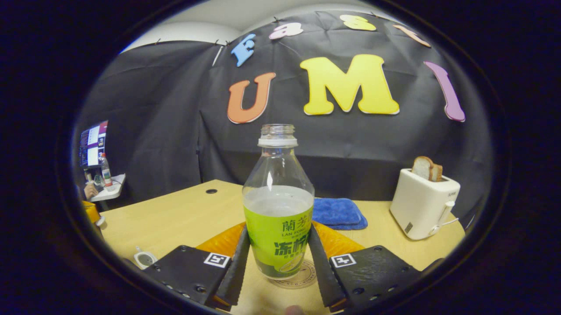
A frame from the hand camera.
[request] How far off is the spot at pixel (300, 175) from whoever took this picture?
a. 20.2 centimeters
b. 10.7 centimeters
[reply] b
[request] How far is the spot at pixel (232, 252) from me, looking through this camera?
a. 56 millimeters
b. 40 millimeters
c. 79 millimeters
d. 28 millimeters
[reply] c
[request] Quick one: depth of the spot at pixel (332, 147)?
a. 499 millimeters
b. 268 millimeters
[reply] a
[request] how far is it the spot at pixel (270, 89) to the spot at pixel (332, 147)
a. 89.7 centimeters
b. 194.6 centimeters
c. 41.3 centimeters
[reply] c
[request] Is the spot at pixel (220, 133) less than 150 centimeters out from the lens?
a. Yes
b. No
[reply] a
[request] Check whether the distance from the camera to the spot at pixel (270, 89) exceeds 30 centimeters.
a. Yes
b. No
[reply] a
